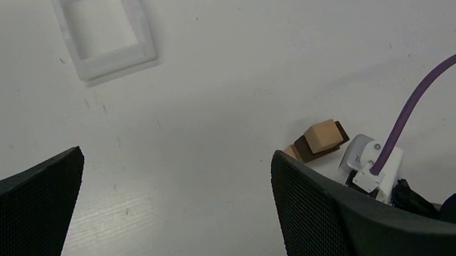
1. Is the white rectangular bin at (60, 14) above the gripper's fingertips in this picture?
Yes.
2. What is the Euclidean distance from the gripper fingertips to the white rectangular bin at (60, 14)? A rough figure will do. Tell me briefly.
Approximately 406 mm.
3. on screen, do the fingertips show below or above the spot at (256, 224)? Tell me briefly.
The fingertips appear above the spot at (256, 224) in the image.
